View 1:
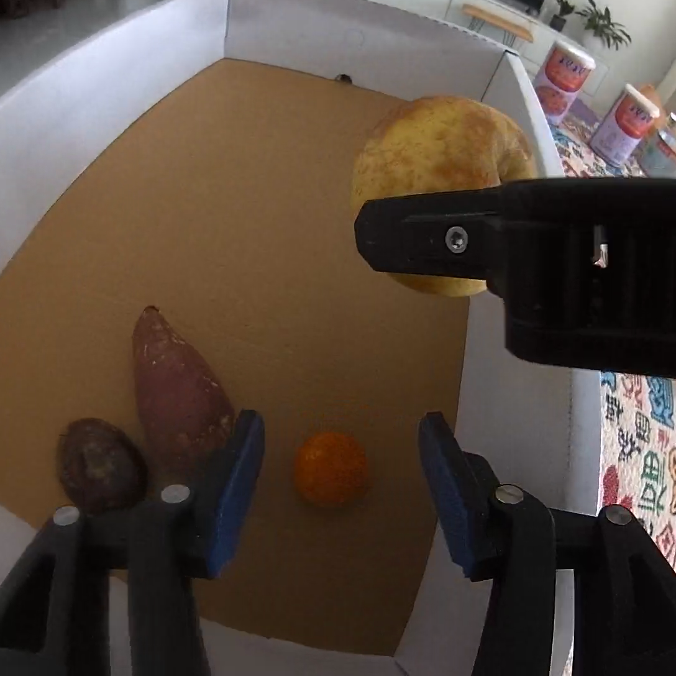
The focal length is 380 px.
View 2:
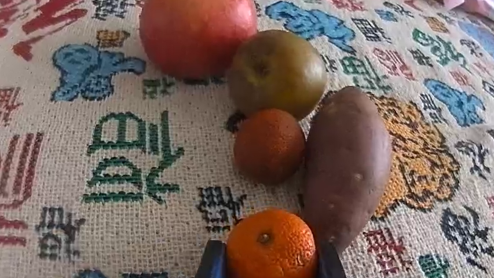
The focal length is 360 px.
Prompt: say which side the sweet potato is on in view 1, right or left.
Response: left

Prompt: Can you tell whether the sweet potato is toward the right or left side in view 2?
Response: right

